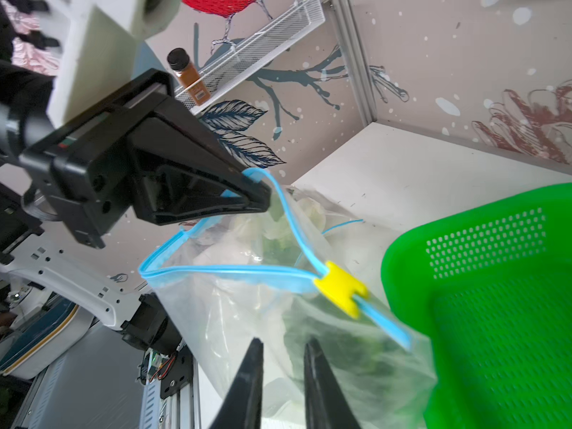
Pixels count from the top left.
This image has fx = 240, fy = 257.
Let me know whether the point at 474,324 is farther from the camera than 48 centimeters. (Y/N)

N

Along the viewing direction, how far away is the point at 113,287? Use a full sentence.

The z-distance from the camera to the point at 113,287 is 42.5 centimeters.

Is the distance from the camera to the point at 0,80 smaller than the distance from the camera to the point at 158,21? (Y/N)

N

How distant is the point at 316,196 from the point at 158,21? Use a full sentence.

The vector from the point at 158,21 to the point at 316,196 has a length of 57.3 centimeters.

The point at 173,204 is how far from the point at 113,287? Use a full sentence.

From the point at 113,287 to the point at 173,204 it is 37.7 centimeters.

closest to cam between the point at 7,112 and the point at 316,196? Use a full sentence.

The point at 7,112 and the point at 316,196 differ in depth, and the closer of them is the point at 7,112.

